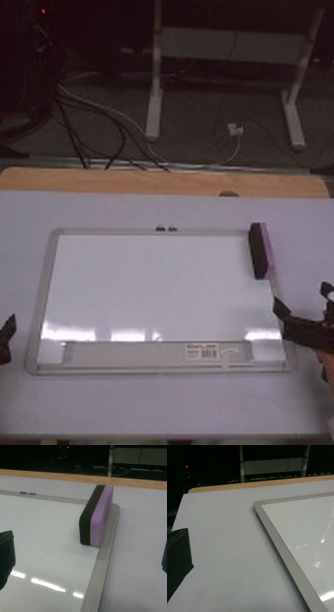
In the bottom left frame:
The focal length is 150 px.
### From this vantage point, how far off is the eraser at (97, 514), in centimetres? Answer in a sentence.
Looking through the camera, the eraser at (97, 514) is about 19.9 cm away.

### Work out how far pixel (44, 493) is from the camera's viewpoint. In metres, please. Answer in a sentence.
Relative to the camera, pixel (44, 493) sits at a depth of 0.369 m.

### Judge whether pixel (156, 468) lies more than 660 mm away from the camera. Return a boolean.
True

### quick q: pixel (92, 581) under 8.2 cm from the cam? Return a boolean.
False

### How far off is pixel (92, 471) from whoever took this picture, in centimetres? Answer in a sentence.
Relative to the camera, pixel (92, 471) sits at a depth of 197.5 cm.

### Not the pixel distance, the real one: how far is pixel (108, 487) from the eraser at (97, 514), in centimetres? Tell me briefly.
Straight-line distance, pixel (108, 487) to the eraser at (97, 514): 7.9 cm.

